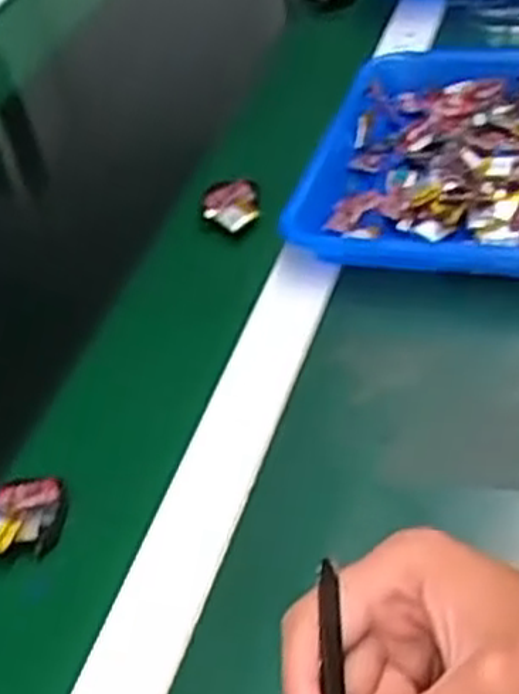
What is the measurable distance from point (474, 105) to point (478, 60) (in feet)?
0.235

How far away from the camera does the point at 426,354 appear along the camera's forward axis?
56.1 cm

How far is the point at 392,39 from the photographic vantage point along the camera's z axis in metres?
0.888

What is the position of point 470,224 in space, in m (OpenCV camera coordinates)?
(0.127, -0.072, 0.622)

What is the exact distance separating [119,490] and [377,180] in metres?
0.284

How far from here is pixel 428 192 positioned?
2.080 feet

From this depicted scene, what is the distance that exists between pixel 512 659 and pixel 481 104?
490mm

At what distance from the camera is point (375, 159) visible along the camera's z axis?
70.3 centimetres

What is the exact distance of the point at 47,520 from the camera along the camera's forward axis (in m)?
0.491

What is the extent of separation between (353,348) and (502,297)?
0.095 m

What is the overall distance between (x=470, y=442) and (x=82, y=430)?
204 mm

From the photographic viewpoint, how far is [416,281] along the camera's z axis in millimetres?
608

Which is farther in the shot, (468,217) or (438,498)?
(468,217)

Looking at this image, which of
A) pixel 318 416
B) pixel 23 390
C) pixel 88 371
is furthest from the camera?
pixel 23 390

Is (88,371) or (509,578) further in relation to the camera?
(88,371)

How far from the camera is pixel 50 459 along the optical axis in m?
0.520

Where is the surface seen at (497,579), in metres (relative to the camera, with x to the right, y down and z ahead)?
(0.080, 0.078, 0.327)

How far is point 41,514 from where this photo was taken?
49.2 cm

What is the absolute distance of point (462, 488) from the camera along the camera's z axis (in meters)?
0.468

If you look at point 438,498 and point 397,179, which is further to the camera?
point 397,179

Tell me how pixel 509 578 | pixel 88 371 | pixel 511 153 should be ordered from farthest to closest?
pixel 511 153
pixel 88 371
pixel 509 578

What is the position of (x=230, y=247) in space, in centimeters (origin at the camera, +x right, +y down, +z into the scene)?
(-1.9, -6.2, 67.1)
